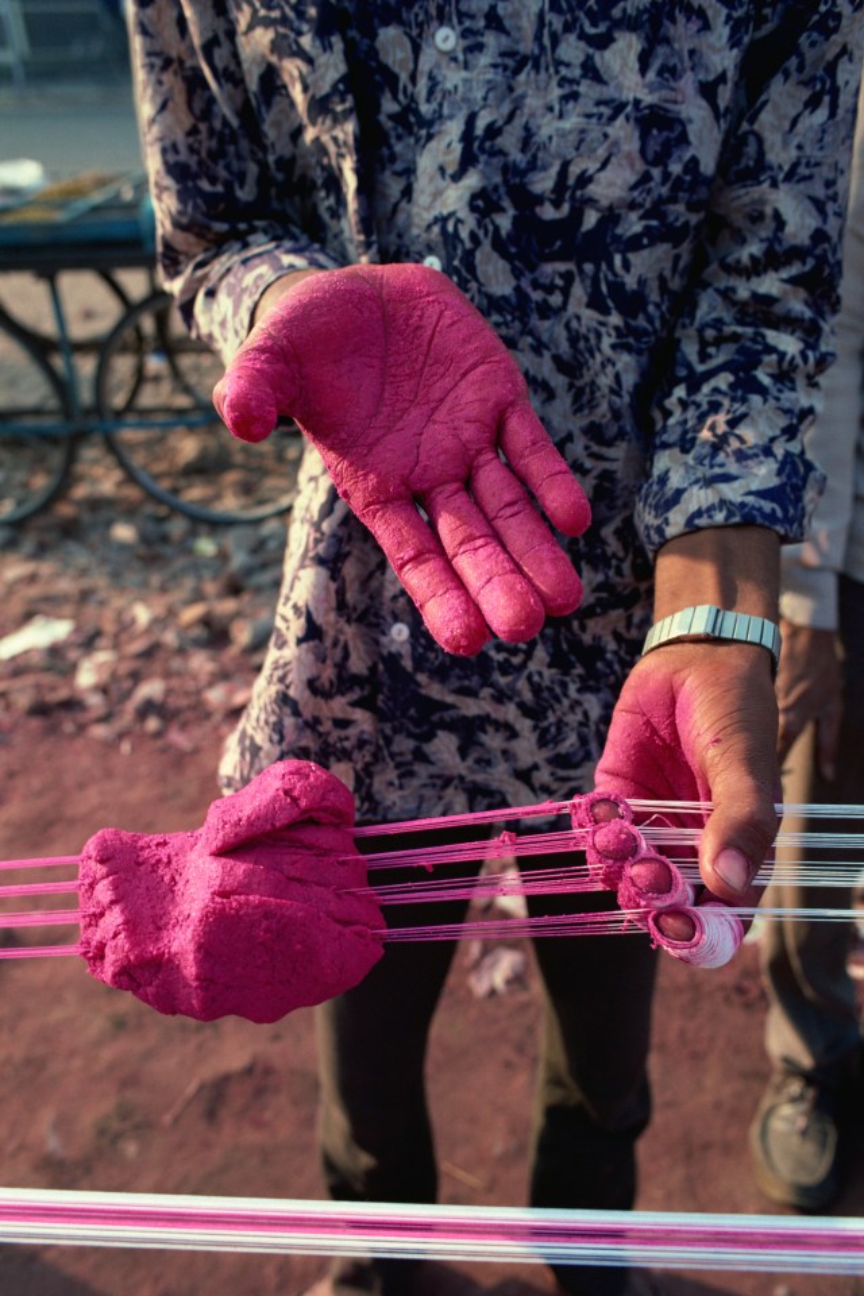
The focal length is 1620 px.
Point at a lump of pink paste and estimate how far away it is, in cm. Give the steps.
Pixel: (235, 903)
Edge pixels: (81, 944), (365, 868)
Apparent size = sqrt((365 - 81)^2 + (944 - 868)^2) = 294 px
Actual size ≈ 17.2 cm
Distance from the camera = focal length * actual size / apparent size = 1620 * 17.2 / 294 = 94.8 cm
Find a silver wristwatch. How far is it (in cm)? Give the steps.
Pixel: (716, 629)
Edge pixels: (652, 625), (779, 632)
Apparent size = sqrt((779 - 652)^2 + (632 - 625)^2) = 127 px
Actual size ≈ 7.4 cm
Distance from the camera = focal length * actual size / apparent size = 1620 * 7.4 / 127 = 94.4 cm
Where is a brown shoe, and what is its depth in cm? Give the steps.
Pixel: (797, 1142)
Edge pixels: (795, 1075), (799, 1210)
Apparent size = sqrt((799 - 795)^2 + (1210 - 1075)^2) = 135 px
Actual size ≈ 12.9 cm
Distance from the camera = focal length * actual size / apparent size = 1620 * 12.9 / 135 = 154.8 cm
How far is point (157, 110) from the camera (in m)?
1.028
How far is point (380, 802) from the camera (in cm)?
110.7
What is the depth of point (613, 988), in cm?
118.0
